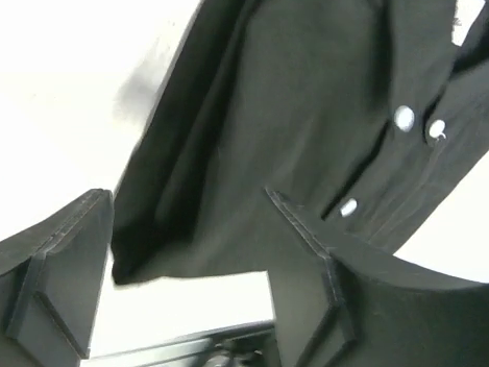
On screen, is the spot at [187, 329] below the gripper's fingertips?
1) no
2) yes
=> 2)
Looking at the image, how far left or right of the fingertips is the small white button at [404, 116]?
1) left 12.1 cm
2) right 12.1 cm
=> 2)
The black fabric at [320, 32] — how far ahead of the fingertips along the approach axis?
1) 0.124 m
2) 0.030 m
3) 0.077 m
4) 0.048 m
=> 3)
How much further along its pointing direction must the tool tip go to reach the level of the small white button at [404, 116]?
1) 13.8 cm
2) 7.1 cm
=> 2)
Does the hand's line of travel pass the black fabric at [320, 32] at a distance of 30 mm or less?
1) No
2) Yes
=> 1)
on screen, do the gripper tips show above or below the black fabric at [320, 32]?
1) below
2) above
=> 1)
